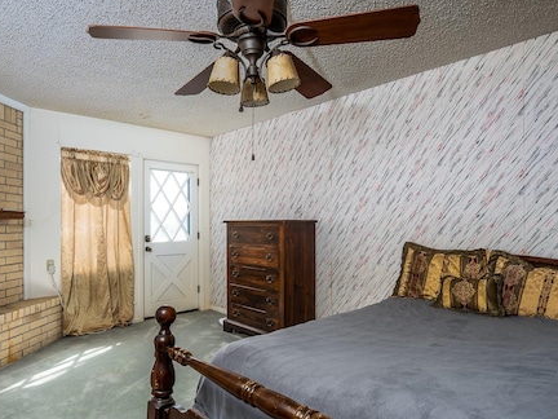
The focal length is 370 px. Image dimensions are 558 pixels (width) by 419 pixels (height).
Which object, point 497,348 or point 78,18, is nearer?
point 497,348

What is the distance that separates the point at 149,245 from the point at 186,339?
1341 mm

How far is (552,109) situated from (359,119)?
1387 mm

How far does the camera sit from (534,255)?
8.34 feet

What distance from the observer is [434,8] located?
2.17 meters

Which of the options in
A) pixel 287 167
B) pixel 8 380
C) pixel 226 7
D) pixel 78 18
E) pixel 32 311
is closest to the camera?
pixel 226 7

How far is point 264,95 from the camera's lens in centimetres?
167

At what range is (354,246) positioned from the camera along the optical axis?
11.2 ft

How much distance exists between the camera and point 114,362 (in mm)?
2909

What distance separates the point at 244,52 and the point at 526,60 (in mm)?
2152

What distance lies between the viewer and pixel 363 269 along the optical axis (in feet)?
11.0

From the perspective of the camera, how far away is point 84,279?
373 centimetres

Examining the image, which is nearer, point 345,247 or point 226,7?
point 226,7

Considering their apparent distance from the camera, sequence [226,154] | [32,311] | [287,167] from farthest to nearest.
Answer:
[226,154], [287,167], [32,311]

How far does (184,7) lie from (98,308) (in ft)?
10.4

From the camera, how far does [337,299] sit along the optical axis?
3.51m

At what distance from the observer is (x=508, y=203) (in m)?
2.65

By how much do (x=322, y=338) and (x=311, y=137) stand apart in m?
2.53

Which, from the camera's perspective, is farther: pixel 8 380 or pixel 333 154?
pixel 333 154

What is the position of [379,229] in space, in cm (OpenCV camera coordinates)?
(86, 18, 327)

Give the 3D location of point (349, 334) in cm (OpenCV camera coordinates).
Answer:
(33, 60, 176)

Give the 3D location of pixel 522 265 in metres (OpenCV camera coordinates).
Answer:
(1.47, 0.35, 2.32)

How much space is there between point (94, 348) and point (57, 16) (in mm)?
2722
